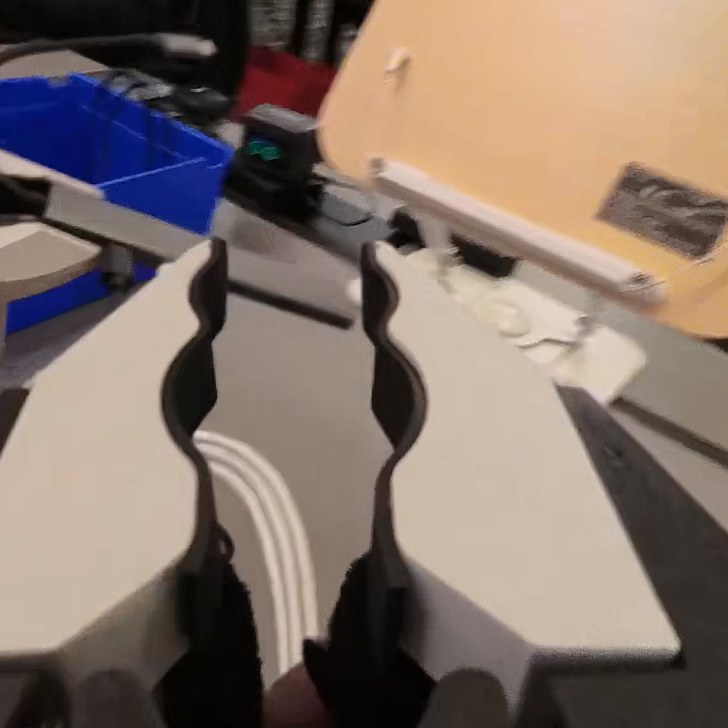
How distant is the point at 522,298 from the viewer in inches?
25.72

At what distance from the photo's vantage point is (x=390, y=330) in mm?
106

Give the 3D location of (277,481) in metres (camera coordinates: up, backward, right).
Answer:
(-0.067, -0.413, -0.054)

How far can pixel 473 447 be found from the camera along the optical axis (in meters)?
0.09

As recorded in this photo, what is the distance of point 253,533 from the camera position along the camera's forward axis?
1.248 feet

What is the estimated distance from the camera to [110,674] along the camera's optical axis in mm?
61

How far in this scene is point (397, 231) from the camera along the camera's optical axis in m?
0.72

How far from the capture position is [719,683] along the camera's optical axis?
0.07 meters

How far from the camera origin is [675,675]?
2.59 inches

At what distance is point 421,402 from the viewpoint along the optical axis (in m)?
0.09
